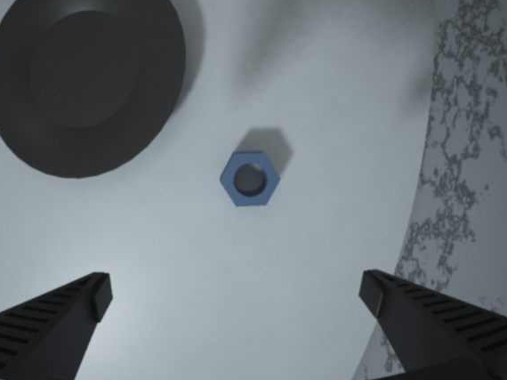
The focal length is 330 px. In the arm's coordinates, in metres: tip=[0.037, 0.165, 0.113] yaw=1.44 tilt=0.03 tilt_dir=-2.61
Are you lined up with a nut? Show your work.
Nut: at (256, 194)
Going straight down, the gripper lands at: (232, 219)
Offset right in the picture ≈ 0.015 m
Offset up in the picture ≈ 0.020 m
Picture right, in the arm's axes = (cos(yaw), sin(yaw)) = (cos(1.44), sin(1.44)) = (0.130, 0.991)
Picture up, in the arm's axes = (-sin(yaw), cos(yaw)) = (-0.991, 0.130)
Move = offset right × picture right + offset up × picture up = 0.015 × (0.130, 0.991) + 0.020 × (-0.991, 0.130) = (-0.018, 0.017) m
New position = tip + move = (0.037, 0.165) + (-0.018, 0.017) = (0.019, 0.182) m
Length of the move = √((-0.018)² + 0.017²) = 0.025 m
Lined up (within 0.02 m)? 0.025 ≥ 0.02, so no
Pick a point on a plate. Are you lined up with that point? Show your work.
Plate: at (85, 68)
Going straight down, the gripper lands at: (232, 219)
Offset right in the picture ≈ -0.097 m
Offset up in the picture ≈ 0.102 m
Picture right, in the arm's axes = (cos(yaw), sin(yaw)) = (cos(1.44), sin(1.44)) = (0.130, 0.991)
Picture up, in the arm's axes = (-sin(yaw), cos(yaw)) = (-0.991, 0.130)
Move = offset right × picture right + offset up × picture up = -0.097 × (0.130, 0.991) + 0.102 × (-0.991, 0.130) = (-0.114, -0.083) m
New position = tip + move = (0.037, 0.165) + (-0.114, -0.083) = (-0.077, 0.082) m
Length of the move = √((-0.114)² + (-0.083)²) = 0.141 m
Lined up (within 0.02 m)? 0.141 ≥ 0.02, so no
